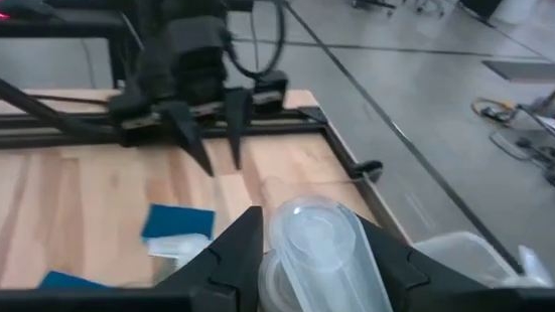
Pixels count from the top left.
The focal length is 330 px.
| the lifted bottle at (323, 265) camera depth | 3.0in |
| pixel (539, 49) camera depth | 194.1in |
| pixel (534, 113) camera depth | 121.6in |
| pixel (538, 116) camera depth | 119.6in |
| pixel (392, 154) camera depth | 94.2in |
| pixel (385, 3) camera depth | 201.4in |
